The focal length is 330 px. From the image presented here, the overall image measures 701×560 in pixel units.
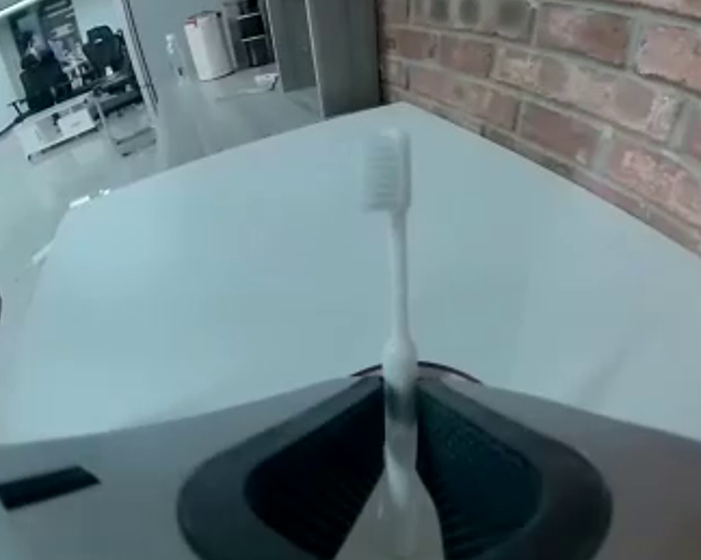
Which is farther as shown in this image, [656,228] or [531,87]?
[531,87]

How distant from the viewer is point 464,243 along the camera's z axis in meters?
0.283

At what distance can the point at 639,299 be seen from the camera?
0.686 ft

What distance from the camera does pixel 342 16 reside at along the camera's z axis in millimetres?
459

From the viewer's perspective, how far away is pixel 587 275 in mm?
235

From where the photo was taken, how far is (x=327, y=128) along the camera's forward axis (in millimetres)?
494

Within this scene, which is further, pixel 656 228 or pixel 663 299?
pixel 656 228

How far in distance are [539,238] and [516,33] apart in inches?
9.69

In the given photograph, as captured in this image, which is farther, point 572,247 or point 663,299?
point 572,247

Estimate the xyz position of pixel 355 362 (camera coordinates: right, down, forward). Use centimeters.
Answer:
(0.3, 5.6, 22.5)

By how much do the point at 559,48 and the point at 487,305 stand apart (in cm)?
28.2

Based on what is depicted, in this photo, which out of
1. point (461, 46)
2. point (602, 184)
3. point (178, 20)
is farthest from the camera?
point (178, 20)

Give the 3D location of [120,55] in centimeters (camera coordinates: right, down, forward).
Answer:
(-267.7, -236.5, 281.6)

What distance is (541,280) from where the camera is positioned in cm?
24.2

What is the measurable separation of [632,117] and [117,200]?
25.42 inches

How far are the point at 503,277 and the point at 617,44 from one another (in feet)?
0.813

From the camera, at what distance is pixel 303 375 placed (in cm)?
22.3

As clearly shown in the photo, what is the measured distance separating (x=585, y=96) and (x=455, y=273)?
23.5cm

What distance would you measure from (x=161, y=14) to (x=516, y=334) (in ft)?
5.730

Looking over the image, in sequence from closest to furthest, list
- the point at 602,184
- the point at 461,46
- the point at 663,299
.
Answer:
the point at 663,299 < the point at 602,184 < the point at 461,46

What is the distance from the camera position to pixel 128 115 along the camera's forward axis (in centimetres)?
258.5

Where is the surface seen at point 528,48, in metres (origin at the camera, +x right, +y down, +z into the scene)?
(0.197, -0.257, 0.278)

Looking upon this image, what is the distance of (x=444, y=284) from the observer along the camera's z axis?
0.841 feet
